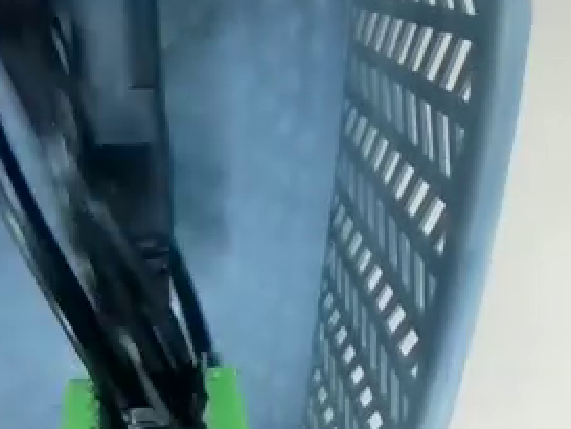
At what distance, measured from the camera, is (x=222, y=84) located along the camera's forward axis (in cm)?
26.6

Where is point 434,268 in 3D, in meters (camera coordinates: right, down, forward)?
(0.035, 0.013, 0.178)

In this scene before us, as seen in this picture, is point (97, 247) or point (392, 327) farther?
point (392, 327)

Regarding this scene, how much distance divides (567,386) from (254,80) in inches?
8.15

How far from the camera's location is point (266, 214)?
287mm

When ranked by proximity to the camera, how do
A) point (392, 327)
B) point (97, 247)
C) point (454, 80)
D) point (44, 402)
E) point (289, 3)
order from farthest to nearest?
1. point (44, 402)
2. point (289, 3)
3. point (392, 327)
4. point (454, 80)
5. point (97, 247)

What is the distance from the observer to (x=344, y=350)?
25.9cm

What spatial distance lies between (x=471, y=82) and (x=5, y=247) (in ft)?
0.648

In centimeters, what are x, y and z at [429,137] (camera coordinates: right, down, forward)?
(3.6, -1.9, 18.3)

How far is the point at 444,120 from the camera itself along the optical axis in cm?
17.4

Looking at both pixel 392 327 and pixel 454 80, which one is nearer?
pixel 454 80

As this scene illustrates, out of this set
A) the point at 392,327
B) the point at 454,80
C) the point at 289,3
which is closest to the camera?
the point at 454,80

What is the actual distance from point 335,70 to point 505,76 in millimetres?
126

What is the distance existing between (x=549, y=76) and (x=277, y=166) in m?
0.112

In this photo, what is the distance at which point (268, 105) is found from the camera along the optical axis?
0.271m

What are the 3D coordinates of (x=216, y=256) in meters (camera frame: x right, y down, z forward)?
(-0.026, 0.016, 0.291)

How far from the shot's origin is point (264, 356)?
31.0 cm

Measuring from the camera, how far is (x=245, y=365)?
1.017 feet

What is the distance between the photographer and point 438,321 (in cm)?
17.4

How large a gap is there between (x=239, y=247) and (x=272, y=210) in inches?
0.79

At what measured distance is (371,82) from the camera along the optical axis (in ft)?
0.777

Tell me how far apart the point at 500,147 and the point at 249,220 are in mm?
146
